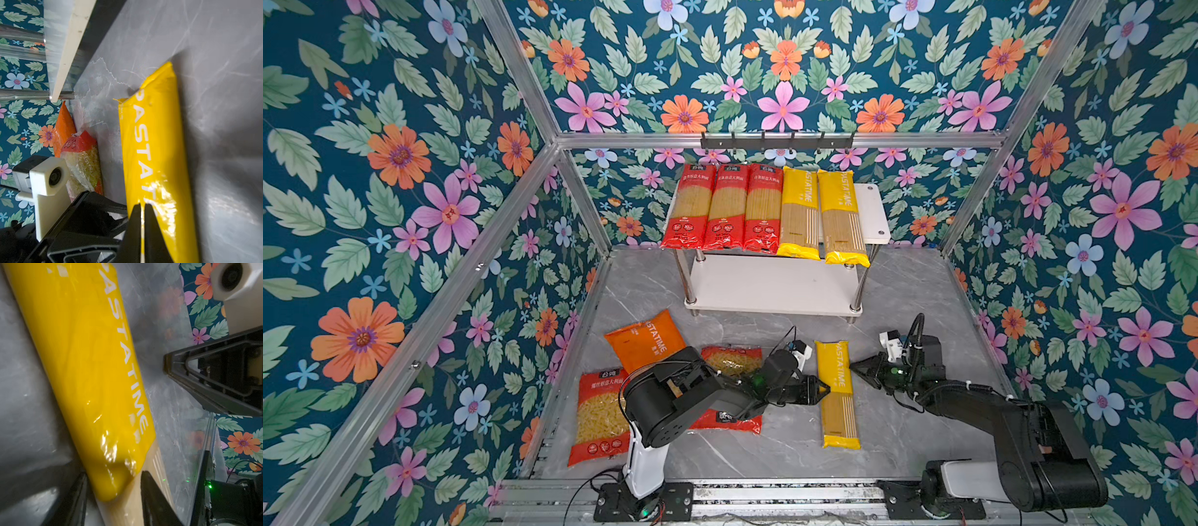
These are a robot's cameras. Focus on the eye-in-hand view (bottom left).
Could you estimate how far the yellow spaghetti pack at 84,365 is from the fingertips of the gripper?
It's 70 mm.
